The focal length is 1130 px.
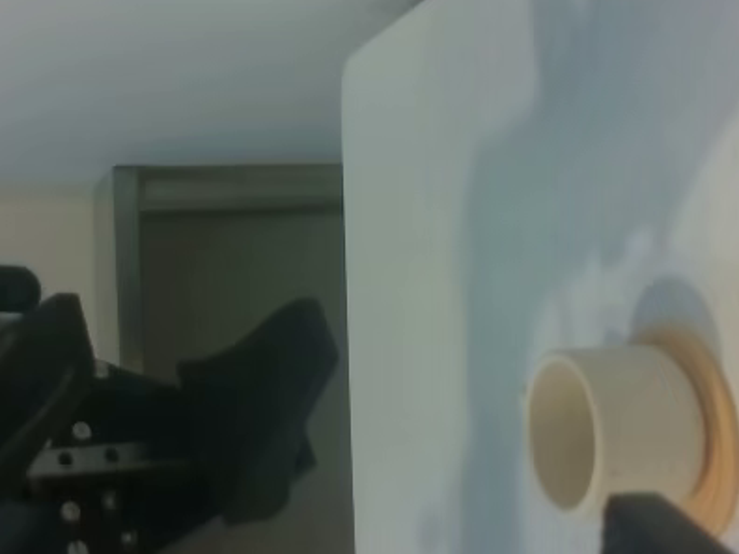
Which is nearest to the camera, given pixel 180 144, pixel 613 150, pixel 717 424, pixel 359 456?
pixel 717 424

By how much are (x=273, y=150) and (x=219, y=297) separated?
21.5 cm

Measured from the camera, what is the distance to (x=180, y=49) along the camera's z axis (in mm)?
671

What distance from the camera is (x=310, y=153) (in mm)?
1024

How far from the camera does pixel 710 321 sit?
14.39 inches

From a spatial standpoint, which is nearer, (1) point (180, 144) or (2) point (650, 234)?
(2) point (650, 234)

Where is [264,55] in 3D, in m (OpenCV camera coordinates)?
(-0.065, -0.138, 0.701)

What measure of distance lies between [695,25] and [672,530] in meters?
0.286

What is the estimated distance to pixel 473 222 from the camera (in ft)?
1.795

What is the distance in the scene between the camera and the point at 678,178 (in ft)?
1.242

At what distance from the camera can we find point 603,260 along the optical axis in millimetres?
427

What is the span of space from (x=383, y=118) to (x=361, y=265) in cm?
10.5

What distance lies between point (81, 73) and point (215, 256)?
0.459m

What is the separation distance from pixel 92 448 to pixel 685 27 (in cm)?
22.6

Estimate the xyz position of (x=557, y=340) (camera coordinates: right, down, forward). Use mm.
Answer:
(76, 26, 466)

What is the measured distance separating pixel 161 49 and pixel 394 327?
215mm

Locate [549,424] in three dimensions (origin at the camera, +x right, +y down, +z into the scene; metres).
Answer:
(0.062, 0.051, 0.401)

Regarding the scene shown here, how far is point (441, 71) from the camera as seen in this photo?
581 millimetres

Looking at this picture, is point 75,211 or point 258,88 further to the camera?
point 75,211

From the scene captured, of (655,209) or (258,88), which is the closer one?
(655,209)

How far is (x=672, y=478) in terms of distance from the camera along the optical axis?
36.1cm

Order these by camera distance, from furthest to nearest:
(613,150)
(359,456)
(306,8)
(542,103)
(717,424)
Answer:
(359,456)
(306,8)
(542,103)
(613,150)
(717,424)

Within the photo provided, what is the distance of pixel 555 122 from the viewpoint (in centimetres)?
45.9
